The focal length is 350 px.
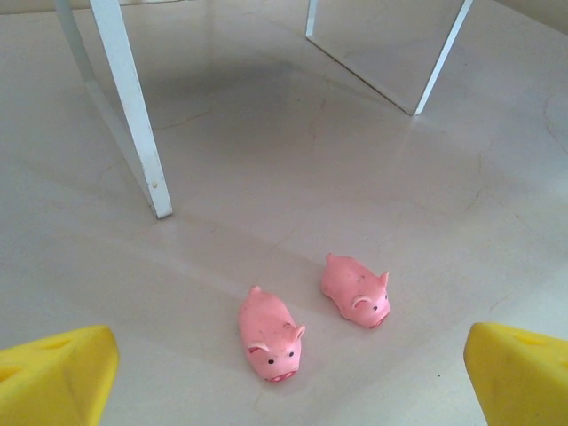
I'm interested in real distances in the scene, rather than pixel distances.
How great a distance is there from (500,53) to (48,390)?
0.631 metres

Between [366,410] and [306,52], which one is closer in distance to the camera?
[366,410]

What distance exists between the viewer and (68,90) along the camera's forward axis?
347 millimetres

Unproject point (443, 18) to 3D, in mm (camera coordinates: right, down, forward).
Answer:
(145, -177, 315)

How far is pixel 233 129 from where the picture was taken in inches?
13.07

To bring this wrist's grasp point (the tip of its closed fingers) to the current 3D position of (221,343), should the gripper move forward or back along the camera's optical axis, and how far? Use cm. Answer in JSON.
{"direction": "forward", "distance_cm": 10.9}

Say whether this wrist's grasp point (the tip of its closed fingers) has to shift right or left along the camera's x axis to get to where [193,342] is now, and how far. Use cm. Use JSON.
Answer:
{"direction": "left", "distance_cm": 5.4}

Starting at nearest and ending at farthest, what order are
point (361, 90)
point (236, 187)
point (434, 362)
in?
point (434, 362), point (236, 187), point (361, 90)

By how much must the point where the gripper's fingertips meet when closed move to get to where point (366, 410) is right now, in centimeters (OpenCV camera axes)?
(4.3, 7.2, 9.3)

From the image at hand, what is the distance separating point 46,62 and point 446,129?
0.437 meters

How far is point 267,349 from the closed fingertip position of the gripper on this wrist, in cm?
9.1

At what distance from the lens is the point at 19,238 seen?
0.234 metres

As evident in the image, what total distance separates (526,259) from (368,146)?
160mm

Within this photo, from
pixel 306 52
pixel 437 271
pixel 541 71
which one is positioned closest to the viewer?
pixel 437 271

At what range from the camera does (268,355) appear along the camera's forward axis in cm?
17.8

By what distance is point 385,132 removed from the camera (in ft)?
1.156

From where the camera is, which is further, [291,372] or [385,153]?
[385,153]

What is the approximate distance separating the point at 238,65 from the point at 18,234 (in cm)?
28.8

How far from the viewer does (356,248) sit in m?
0.256

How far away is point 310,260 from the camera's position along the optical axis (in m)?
0.245

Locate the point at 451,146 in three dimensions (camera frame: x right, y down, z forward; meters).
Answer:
(0.167, -0.066, 0.347)

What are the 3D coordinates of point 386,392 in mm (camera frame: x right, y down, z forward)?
(57, 100, 193)

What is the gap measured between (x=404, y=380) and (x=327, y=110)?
0.266 meters

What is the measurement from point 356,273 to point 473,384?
121 millimetres

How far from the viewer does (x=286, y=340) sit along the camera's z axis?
181mm

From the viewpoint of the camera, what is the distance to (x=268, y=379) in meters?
0.183

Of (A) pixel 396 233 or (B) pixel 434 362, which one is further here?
(A) pixel 396 233
